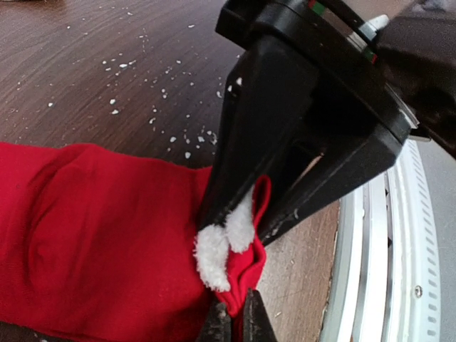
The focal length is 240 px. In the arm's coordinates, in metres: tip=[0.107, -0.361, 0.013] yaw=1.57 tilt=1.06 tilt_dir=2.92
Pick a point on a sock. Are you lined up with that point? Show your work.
Sock: pixel (98, 221)
Going straight down, the gripper lands at: (237, 299)
Offset right in the picture: about -0.064 m
Offset up in the picture: about 0.026 m
Picture right, in the arm's axes = (cos(yaw), sin(yaw)) = (cos(1.57), sin(1.57)) = (0.001, 1.000)
Picture up, in the arm's axes = (-sin(yaw), cos(yaw)) = (-1.000, 0.001)
Move = offset right * picture right + offset up * picture up = -0.064 * (0.001, 1.000) + 0.026 * (-1.000, 0.001) = (-0.026, -0.064) m
New position = tip + move = (0.107, -0.361) + (-0.026, -0.064) = (0.081, -0.425) m
Length of the move = sqrt((-0.026)^2 + (-0.064)^2) = 0.069 m
Lined up (within 0.02 m)? 0.069 >= 0.02, so no
